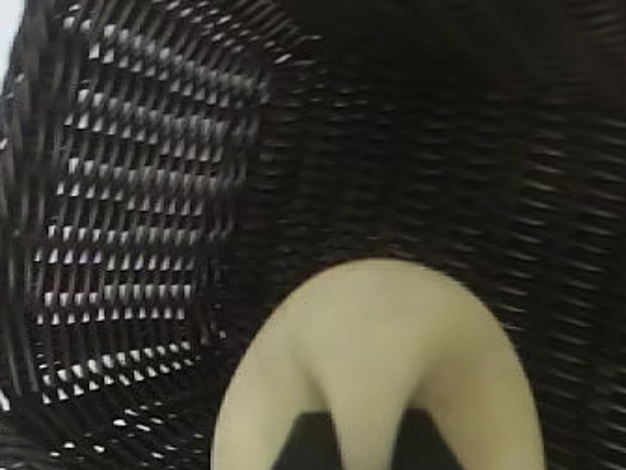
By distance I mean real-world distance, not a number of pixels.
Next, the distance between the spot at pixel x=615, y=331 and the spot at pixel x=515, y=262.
Close to 0.040 m.
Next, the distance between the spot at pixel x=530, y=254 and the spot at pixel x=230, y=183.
Close to 0.121 m.
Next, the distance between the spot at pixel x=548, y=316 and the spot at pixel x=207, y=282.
Close to 0.133 m.
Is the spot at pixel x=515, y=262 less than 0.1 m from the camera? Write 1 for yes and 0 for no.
0
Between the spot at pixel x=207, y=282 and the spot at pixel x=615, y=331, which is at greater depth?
It would be the spot at pixel x=207, y=282.
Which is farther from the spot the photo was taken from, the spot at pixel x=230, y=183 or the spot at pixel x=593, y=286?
The spot at pixel x=230, y=183.
